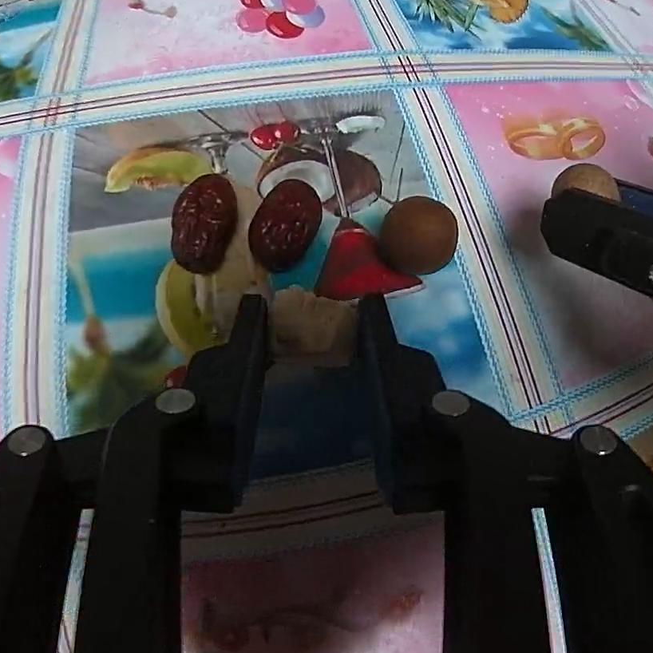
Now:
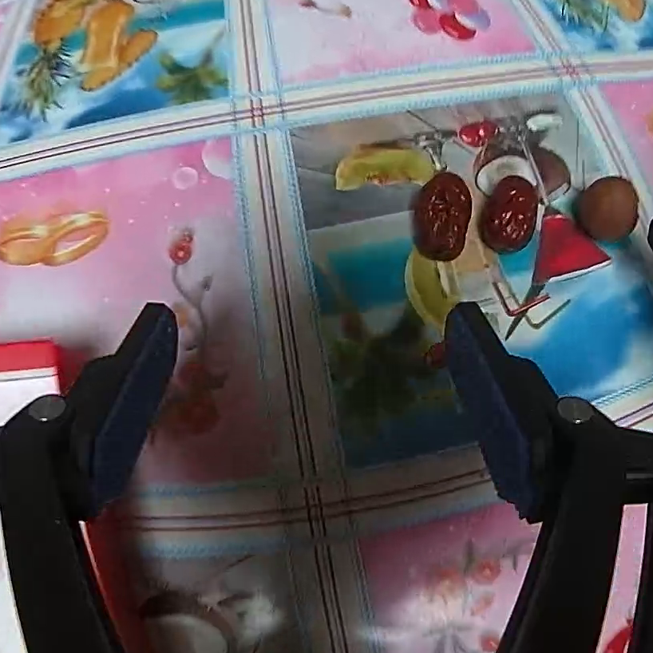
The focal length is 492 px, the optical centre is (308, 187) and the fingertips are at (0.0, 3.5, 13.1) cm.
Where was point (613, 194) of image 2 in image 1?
[424, 210]
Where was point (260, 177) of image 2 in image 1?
[37, 176]
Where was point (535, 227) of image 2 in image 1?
[315, 241]
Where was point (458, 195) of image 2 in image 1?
[214, 198]
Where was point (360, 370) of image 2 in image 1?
[95, 387]
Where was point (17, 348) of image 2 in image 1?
out of view
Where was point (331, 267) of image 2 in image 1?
[84, 273]
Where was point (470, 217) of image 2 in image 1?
[236, 226]
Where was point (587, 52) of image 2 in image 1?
[436, 51]
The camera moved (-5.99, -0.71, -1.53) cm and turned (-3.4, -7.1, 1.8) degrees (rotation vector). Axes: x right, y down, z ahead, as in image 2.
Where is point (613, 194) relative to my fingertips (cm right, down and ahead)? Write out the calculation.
Same point in image 1: (424, 210)
Lens distortion: too large to triangulate
Depth ≈ 15.0 cm
Right of the camera ≈ 10.8 cm
Down from the camera ≈ 0.2 cm
Offset = (right, down, depth) - fingertips = (10.8, 0.2, 15.0) - (0.0, 3.5, 13.1) = (10.8, -3.3, 1.9) cm
Between the fingers? no
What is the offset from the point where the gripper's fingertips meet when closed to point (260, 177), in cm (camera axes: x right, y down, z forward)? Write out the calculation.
Same point in image 1: (37, 176)
Lens distortion: too large to triangulate
Depth ≈ 18.5 cm
Right of the camera = (x - centre x) * depth / focal length = (260 - 308) * 18.5 / 492 = -1.8 cm
Down from the camera = (y - centre y) * depth / focal length = (177 - 187) * 18.5 / 492 = -0.4 cm
Offset = (right, down, depth) - fingertips = (-1.8, -0.4, 18.5) - (0.0, 3.5, 13.1) = (-1.8, -3.9, 5.4) cm
Between the fingers? no
